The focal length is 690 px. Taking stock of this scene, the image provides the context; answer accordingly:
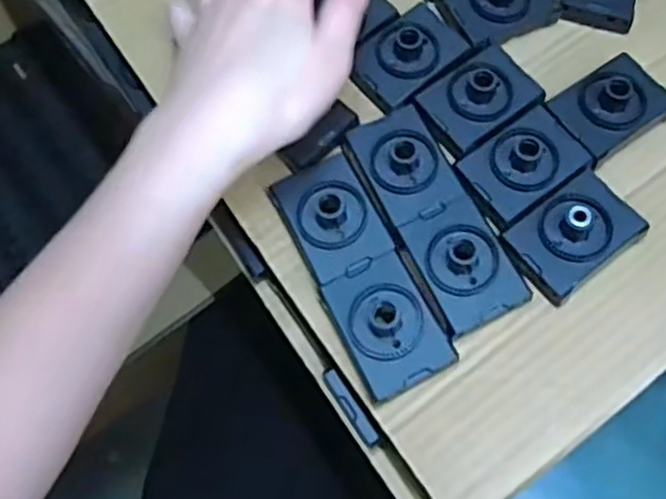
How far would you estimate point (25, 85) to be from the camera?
1.03m

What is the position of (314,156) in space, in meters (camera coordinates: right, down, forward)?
(-0.009, -0.047, 0.343)

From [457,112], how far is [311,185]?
85 mm

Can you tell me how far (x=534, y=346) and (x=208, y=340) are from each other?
0.35 meters

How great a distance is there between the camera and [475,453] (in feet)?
0.98

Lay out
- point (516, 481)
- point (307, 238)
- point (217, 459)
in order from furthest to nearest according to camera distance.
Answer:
1. point (217, 459)
2. point (307, 238)
3. point (516, 481)

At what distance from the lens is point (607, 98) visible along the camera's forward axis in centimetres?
33.5

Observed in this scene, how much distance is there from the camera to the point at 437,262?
1.045 ft

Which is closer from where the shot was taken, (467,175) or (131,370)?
(467,175)

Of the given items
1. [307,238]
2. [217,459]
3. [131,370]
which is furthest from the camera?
[131,370]

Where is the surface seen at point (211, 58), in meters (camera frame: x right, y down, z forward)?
(-0.052, -0.082, 0.294)

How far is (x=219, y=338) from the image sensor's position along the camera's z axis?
23.99 inches

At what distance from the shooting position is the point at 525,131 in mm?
338

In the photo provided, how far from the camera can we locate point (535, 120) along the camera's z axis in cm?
34.0

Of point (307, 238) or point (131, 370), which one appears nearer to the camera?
point (307, 238)

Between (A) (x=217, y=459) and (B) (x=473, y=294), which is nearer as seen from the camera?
(B) (x=473, y=294)

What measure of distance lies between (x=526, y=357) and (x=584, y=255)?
0.177 ft

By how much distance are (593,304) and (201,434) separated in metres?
0.38

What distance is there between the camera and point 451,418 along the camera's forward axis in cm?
30.6

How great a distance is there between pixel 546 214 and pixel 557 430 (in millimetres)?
98

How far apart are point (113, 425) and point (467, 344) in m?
0.88

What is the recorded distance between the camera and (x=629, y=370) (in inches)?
11.79

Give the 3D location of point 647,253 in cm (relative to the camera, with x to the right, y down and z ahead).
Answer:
(15.3, 0.2, 32.2)
